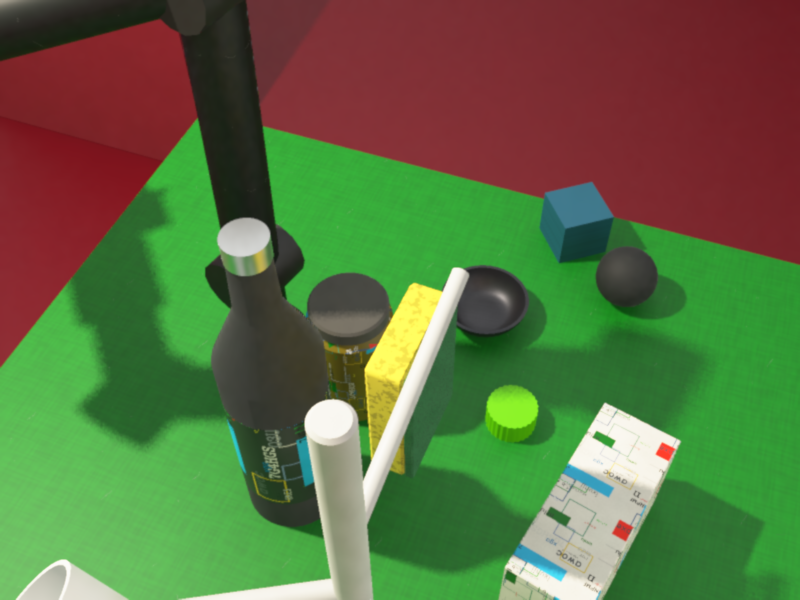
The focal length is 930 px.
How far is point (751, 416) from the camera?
0.803 m

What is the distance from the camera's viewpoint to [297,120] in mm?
2269

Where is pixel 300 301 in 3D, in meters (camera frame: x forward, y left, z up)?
(0.887, 0.095, -0.001)

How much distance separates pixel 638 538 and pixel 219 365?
363mm

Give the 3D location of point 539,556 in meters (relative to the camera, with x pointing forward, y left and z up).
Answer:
(0.621, -0.093, -0.172)

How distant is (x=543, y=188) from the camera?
2114mm

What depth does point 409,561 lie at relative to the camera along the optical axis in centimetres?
72.4

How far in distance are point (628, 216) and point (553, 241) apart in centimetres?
120.3

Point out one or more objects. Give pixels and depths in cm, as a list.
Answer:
- bottle (268, 378): 59.0 cm
- cube (575, 222): 88.0 cm

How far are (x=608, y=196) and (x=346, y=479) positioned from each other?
180.7 cm

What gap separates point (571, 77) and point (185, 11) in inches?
77.14

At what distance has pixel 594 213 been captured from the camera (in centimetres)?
88.7

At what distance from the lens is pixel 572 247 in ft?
2.956

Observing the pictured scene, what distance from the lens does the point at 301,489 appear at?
697 mm

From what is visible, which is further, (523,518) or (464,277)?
(523,518)

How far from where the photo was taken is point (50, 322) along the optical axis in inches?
34.42

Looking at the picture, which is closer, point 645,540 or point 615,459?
point 615,459

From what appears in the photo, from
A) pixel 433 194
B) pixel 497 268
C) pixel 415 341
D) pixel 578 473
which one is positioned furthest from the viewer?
pixel 433 194
